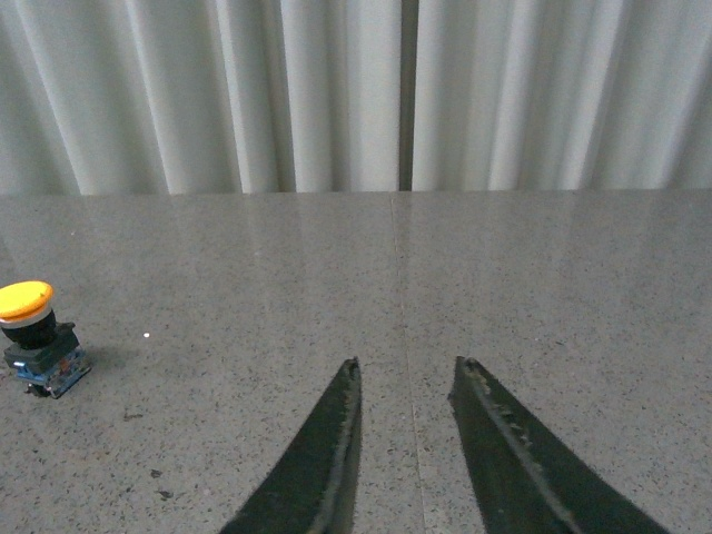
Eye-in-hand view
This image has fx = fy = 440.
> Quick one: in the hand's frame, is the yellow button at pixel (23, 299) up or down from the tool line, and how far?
8.6 centimetres down
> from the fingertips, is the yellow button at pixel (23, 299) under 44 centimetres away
yep
